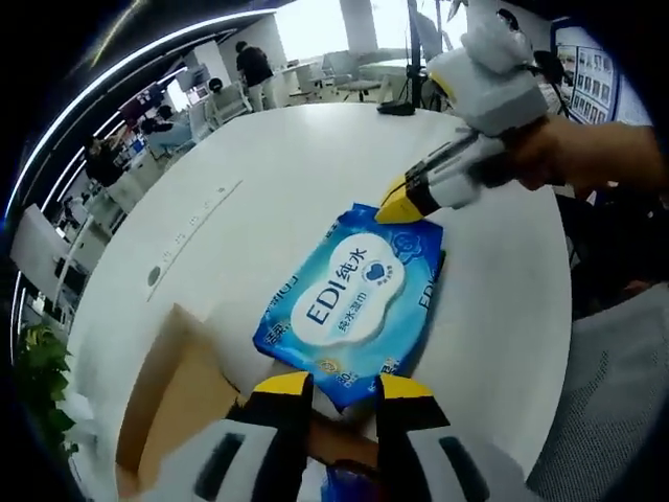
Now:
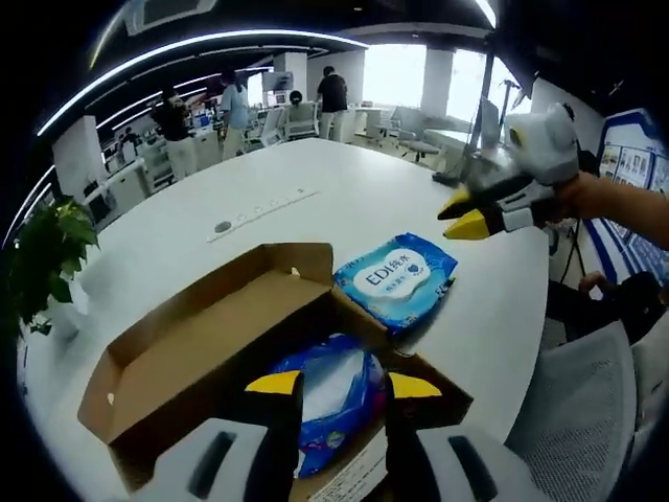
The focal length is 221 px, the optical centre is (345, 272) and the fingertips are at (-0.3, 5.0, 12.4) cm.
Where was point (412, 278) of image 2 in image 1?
[377, 292]
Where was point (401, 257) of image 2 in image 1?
[353, 255]
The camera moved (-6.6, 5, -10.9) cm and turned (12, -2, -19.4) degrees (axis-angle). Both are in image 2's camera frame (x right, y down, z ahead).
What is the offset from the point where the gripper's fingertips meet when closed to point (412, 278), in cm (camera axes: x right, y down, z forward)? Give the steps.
In image 1: (377, 292)
Lens distortion: small
With the camera's turn undone = (377, 292) rotated by (-12, 2, 19.4) degrees = (370, 351)
Shift in y = 351 - 278 = 73 px
Pixels from centre = 351 - 272 = 79 px
Depth = (focal length * move down - pixels from centre * move ahead) / shift = (221 * 5 - 79 * (-10.9)) / 73 = (1105 - (-861.1)) / 73 = 1966.1 / 73 = 26.9 cm
Right of the camera ~ 8.4 cm
Down from the camera ~ 0.8 cm
Offset = (right, down, depth) - fingertips = (8.4, 0.8, 26.9) - (-0.3, 5.0, 12.4) = (8.7, -4.2, 14.5) cm
Would the fingertips close on that exact spot? no
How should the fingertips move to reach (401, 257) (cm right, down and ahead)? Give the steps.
In image 1: (353, 255)
Lens distortion: small
With the camera's turn undone = (353, 255) rotated by (-12, 2, 19.4) degrees = (358, 306)
Shift in y = 306 - 257 = 49 px
Pixels from centre = 306 - 272 = 34 px
Depth = (focal length * move down - pixels from centre * move ahead) / shift = (221 * 5 - 34 * (-10.9)) / 49 = (1105 - (-370.6)) / 49 = 1475.6 / 49 = 30.1 cm
Right of the camera ~ 7.9 cm
Down from the camera ~ -2.0 cm
Offset = (right, down, depth) - fingertips = (7.9, -2.0, 30.1) - (-0.3, 5.0, 12.4) = (8.2, -7.0, 17.7) cm
Would the fingertips close on that exact spot? no
